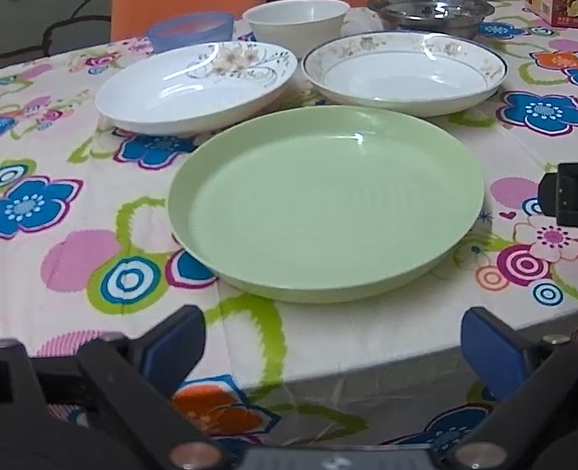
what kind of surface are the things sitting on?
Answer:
they're on a table covered with a white cloth that has a colorful floral print.
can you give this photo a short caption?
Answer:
plates and bowls on a patterned tablecloth
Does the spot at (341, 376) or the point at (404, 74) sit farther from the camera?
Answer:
Between the spot at (341, 376) and the point at (404, 74), the greater distance from the camera belongs to the point at (404, 74).
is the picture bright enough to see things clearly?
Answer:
yes, it's well lit, though the image looks a bit soft.
